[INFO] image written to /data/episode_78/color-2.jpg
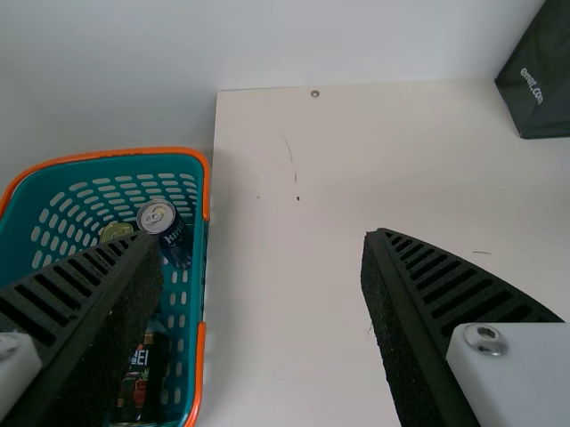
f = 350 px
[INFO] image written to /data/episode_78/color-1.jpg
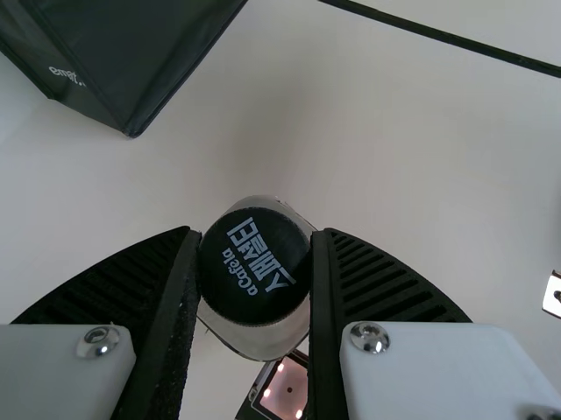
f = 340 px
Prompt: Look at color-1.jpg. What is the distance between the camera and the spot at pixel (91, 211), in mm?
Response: about 342 millimeters

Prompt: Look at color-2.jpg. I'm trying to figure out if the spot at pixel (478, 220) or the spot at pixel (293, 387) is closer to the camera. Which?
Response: the spot at pixel (293, 387)

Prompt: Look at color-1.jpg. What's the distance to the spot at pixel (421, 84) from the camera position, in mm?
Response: about 379 millimeters

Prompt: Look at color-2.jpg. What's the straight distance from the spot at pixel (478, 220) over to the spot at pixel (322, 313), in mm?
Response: about 257 millimeters

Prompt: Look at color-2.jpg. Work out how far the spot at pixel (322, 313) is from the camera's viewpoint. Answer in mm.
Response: about 435 millimeters

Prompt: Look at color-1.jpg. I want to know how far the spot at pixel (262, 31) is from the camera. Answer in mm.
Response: about 422 millimeters

